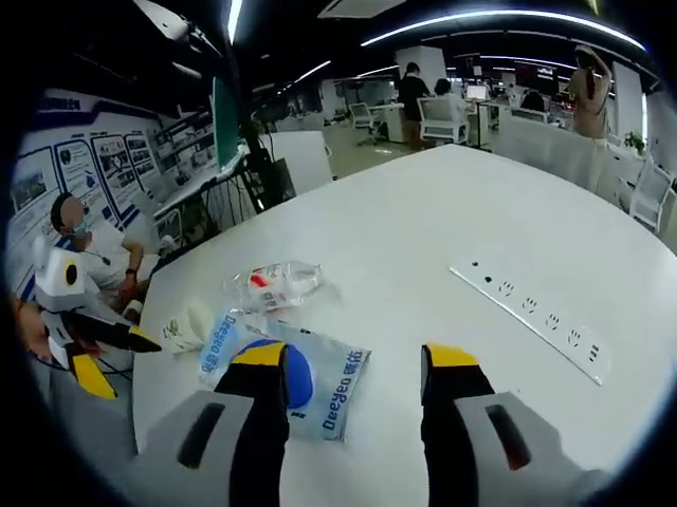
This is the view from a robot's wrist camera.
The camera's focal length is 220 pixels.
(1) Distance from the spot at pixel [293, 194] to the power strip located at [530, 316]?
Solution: 80.7 in
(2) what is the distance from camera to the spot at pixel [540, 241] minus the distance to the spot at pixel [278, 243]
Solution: -5.7 in
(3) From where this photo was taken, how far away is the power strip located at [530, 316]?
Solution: 7.8 in
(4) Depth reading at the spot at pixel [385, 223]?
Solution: 16.4 in
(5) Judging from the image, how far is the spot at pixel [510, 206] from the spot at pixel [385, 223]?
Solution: 11.2 in
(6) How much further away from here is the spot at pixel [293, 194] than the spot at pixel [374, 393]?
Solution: 72.1 in
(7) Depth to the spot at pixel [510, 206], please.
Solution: 15.2 in
